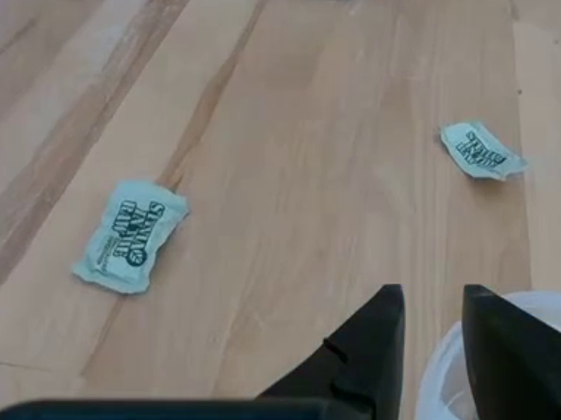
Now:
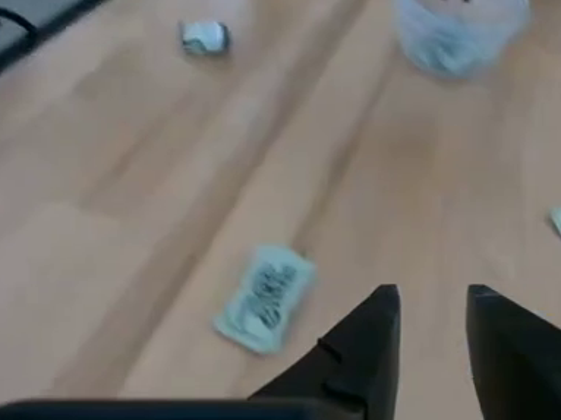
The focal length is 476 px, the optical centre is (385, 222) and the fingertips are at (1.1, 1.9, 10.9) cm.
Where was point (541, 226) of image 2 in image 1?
[429, 143]
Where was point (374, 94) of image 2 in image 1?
[252, 16]
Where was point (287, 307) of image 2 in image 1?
[154, 243]
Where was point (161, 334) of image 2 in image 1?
[10, 285]
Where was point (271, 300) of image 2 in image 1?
[136, 238]
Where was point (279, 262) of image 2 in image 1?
[143, 198]
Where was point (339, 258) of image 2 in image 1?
[214, 190]
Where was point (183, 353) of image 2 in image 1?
[37, 303]
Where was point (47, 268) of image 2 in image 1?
out of view
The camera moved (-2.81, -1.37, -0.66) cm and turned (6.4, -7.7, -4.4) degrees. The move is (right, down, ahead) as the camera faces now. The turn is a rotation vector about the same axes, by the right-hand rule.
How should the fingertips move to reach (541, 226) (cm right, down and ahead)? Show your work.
Match in image 1: (429, 143)
Lens distortion: small
Corrected for the turn = (429, 143) rotated by (-6.4, 7.7, 4.4) degrees = (498, 202)
Parallax in x = 498 - 541 = -43 px
Pixels from centre = 498 - 385 = 113 px
Depth = (focal length * move right - pixels from centre * move ahead) / parallax = (476 * (-2.81) - 113 * (-0.66)) / (-43) = (-1337.56 - (-74.58)) / (-43) = -1262.98 / (-43) = 29.4 cm
Right of the camera = (x - centre x) * depth / focal length = (541 - 385) * 29.4 / 476 = 9.6 cm
Down from the camera = (y - centre y) * depth / focal length = (226 - 222) * 29.4 / 476 = 0.2 cm
Offset = (right, down, depth) - fingertips = (9.6, 0.2, 29.4) - (1.1, 1.9, 10.9) = (8.5, -1.7, 18.5) cm
Between the fingers? no
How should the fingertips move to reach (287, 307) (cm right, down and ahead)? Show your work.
Match in image 1: (154, 243)
Lens distortion: small
Corrected for the turn = (154, 243) rotated by (-6.4, 7.7, 4.4) degrees = (224, 279)
Parallax in x = 224 - 287 = -63 px
Pixels from centre = 224 - 385 = -161 px
Depth = (focal length * move right - pixels from centre * move ahead) / parallax = (476 * (-2.81) - (-161) * (-0.66)) / (-63) = (-1337.56 - 106.26) / (-63) = -1443.82 / (-63) = 22.9 cm
Right of the camera = (x - centre x) * depth / focal length = (287 - 385) * 22.9 / 476 = -4.7 cm
Down from the camera = (y - centre y) * depth / focal length = (307 - 222) * 22.9 / 476 = 4.1 cm
Offset = (right, down, depth) - fingertips = (-4.7, 4.1, 22.9) - (1.1, 1.9, 10.9) = (-5.8, 2.2, 12.0) cm
Between the fingers? no
